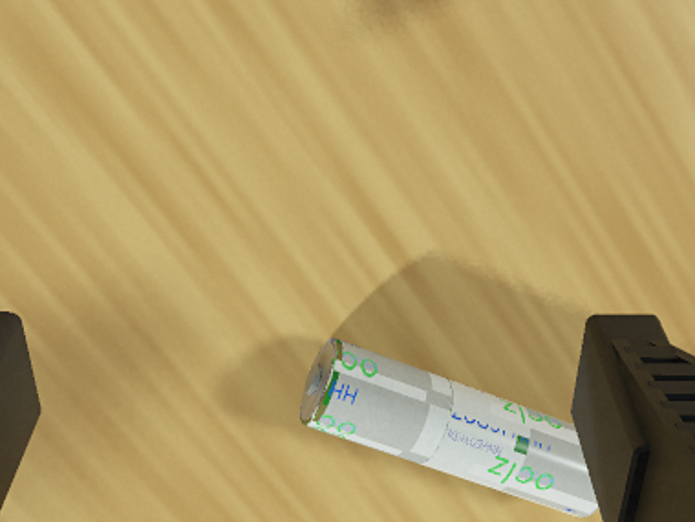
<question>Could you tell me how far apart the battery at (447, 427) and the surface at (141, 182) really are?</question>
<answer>Around 0.077m.</answer>
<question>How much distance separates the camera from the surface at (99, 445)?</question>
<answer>It's 0.197m away.</answer>
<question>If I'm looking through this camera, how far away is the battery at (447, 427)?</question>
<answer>0.186m or so.</answer>
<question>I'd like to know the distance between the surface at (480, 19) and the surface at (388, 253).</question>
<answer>I'd say 0.050m.</answer>
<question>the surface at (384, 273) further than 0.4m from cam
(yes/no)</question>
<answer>no</answer>
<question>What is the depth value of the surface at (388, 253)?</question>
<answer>Its depth is about 0.192m.</answer>
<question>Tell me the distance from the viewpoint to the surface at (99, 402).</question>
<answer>Somewhere near 0.194m.</answer>
